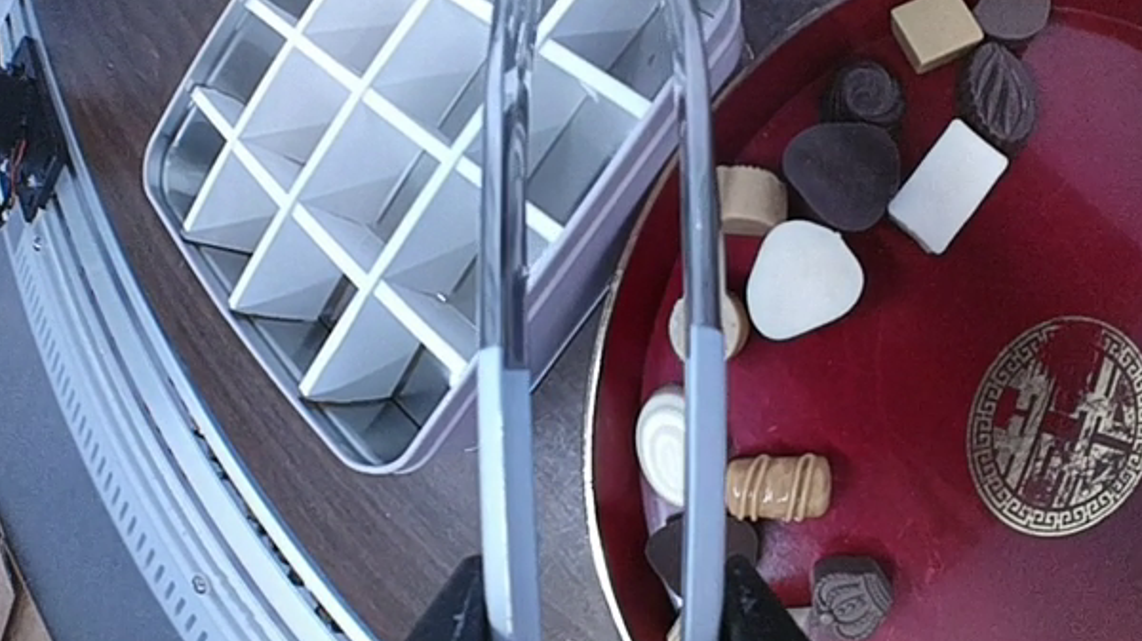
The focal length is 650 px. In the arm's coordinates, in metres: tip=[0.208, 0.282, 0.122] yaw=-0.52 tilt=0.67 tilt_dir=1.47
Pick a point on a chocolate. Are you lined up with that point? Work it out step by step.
Chocolate: pixel (842, 166)
Where the gripper would land if lowered vertically: (606, 583)
Offset right in the image ~ 0.045 m
Offset up in the image ~ 0.089 m
Image right, in the arm's axes = (cos(yaw), sin(yaw)) = (cos(-0.52), sin(-0.52)) = (0.868, -0.497)
Image up, in the arm's axes = (-sin(yaw), cos(yaw)) = (0.497, 0.868)
Move = offset right * image right + offset up * image up = 0.045 * (0.868, -0.497) + 0.089 * (0.497, 0.868) = (0.083, 0.055) m
New position = tip + move = (0.208, 0.282) + (0.083, 0.055) = (0.291, 0.337) m
Length of the move = sqrt(0.083**2 + 0.055**2) = 0.100 m
Lined up (within 0.02 m)? 0.100 >= 0.02, so no
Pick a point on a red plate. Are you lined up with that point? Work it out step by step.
Red plate: pixel (1007, 615)
Where the gripper would land if lowered vertically: (606, 583)
Offset right in the image ~ 0.100 m
Offset up in the image ~ -0.057 m
Image right, in the arm's axes = (cos(yaw), sin(yaw)) = (cos(-0.52), sin(-0.52)) = (0.868, -0.497)
Image up, in the arm's axes = (-sin(yaw), cos(yaw)) = (0.497, 0.868)
Move = offset right * image right + offset up * image up = 0.100 * (0.868, -0.497) + (-0.057) * (0.497, 0.868) = (0.058, -0.099) m
New position = tip + move = (0.208, 0.282) + (0.058, -0.099) = (0.266, 0.183) m
Length of the move = sqrt(0.058**2 + (-0.099)**2) = 0.115 m
Lined up (within 0.02 m)? 0.115 >= 0.02, so no
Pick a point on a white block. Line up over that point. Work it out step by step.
White block: pixel (960, 168)
Where the gripper would land if lowered vertically: (606, 583)
Offset right in the image ~ 0.081 m
Offset up in the image ~ 0.086 m
Image right, in the arm's axes = (cos(yaw), sin(yaw)) = (cos(-0.52), sin(-0.52)) = (0.868, -0.497)
Image up, in the arm's axes = (-sin(yaw), cos(yaw)) = (0.497, 0.868)
Move = offset right * image right + offset up * image up = 0.081 * (0.868, -0.497) + 0.086 * (0.497, 0.868) = (0.113, 0.034) m
New position = tip + move = (0.208, 0.282) + (0.113, 0.034) = (0.321, 0.316) m
Length of the move = sqrt(0.113**2 + 0.034**2) = 0.118 m
Lined up already (within 0.02 m)? 0.118 >= 0.02, so no
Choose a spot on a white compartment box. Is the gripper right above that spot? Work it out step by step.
White compartment box: pixel (364, 16)
Where the gripper would land if lowered vertically: (606, 583)
Offset right in the image ~ -0.111 m
Offset up in the image ~ 0.160 m
Image right, in the arm's axes = (cos(yaw), sin(yaw)) = (cos(-0.52), sin(-0.52)) = (0.868, -0.497)
Image up, in the arm's axes = (-sin(yaw), cos(yaw)) = (0.497, 0.868)
Move = offset right * image right + offset up * image up = -0.111 * (0.868, -0.497) + 0.160 * (0.497, 0.868) = (-0.017, 0.194) m
New position = tip + move = (0.208, 0.282) + (-0.017, 0.194) = (0.191, 0.476) m
Length of the move = sqrt((-0.017)**2 + 0.194**2) = 0.195 m
Lined up (within 0.02 m)? 0.195 >= 0.02, so no
